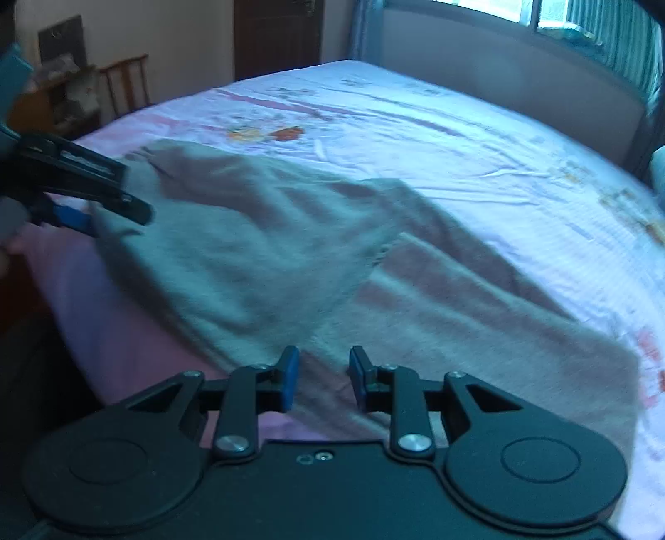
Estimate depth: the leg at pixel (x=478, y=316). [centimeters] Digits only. 20.2
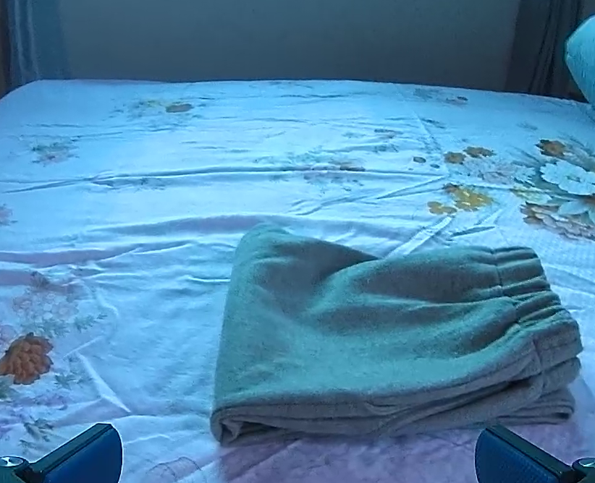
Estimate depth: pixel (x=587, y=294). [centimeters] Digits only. 54.7
